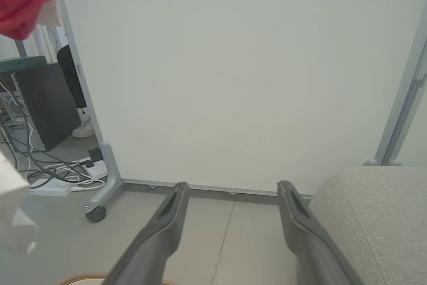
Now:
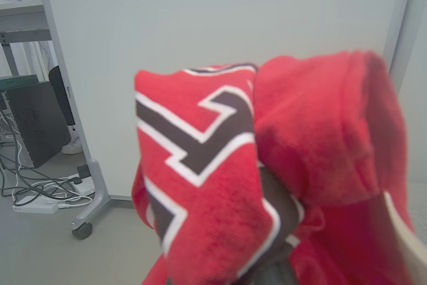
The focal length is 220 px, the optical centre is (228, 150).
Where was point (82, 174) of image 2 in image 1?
[93, 157]
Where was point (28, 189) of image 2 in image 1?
[40, 171]
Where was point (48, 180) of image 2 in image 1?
[60, 163]
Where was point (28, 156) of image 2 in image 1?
[39, 139]
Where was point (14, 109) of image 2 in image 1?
[23, 91]
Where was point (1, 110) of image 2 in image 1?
[11, 92]
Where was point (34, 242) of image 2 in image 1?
[49, 224]
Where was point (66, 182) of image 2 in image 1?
[78, 166]
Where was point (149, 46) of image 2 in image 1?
[163, 21]
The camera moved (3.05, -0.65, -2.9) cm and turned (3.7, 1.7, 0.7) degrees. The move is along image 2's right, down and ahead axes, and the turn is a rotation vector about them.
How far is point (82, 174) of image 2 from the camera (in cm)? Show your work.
Same point in image 1: (93, 157)
Lens distortion: small
Corrected for the turn = (93, 157) rotated by (-3.7, -1.7, -0.7) degrees = (83, 173)
Disparity in x = 83 - 82 = 1 px, too small to triangulate
Depth ≈ 110.5 cm
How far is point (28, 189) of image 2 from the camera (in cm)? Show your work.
Same point in image 1: (40, 171)
Lens distortion: too large to triangulate
Depth ≈ 102.5 cm
